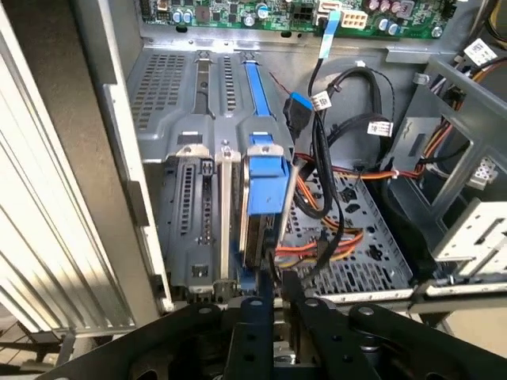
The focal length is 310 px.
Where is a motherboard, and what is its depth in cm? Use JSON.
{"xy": [398, 19], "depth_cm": 24.9}
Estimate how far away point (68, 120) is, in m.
0.11
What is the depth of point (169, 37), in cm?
25.3
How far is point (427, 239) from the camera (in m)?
0.27
